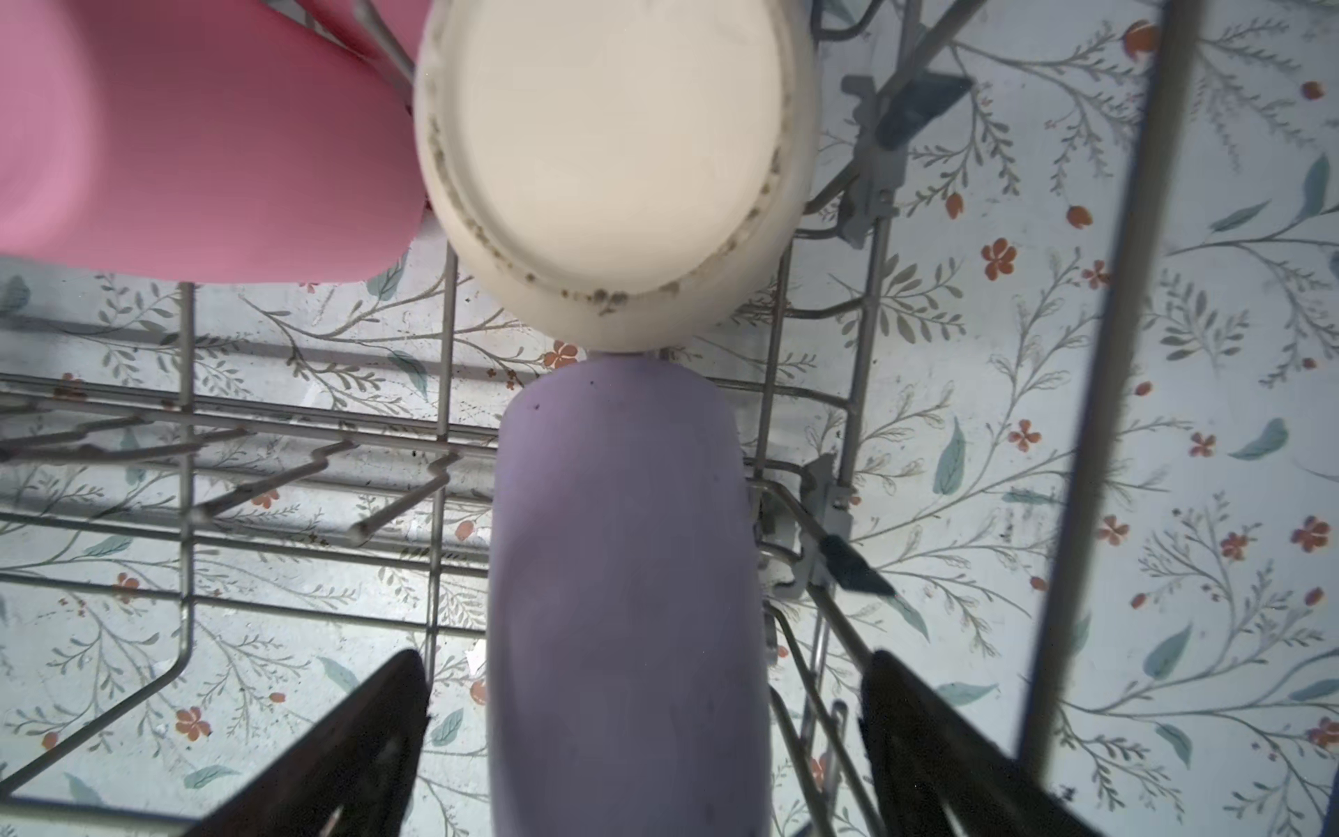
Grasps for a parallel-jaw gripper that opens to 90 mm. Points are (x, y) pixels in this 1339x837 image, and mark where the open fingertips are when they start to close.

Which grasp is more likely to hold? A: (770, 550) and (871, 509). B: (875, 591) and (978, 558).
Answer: A

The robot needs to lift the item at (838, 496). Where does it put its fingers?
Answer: [[732, 573], [920, 556]]

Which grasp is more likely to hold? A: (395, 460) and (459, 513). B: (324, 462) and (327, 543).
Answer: A

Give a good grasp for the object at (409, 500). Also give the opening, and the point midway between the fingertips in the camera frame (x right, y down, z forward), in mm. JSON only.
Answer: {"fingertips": [[391, 475], [431, 527]], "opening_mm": 30, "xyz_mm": [-112, 42, 224]}

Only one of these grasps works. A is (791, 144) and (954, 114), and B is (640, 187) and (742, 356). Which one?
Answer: A

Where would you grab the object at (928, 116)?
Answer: [[803, 187], [948, 172]]

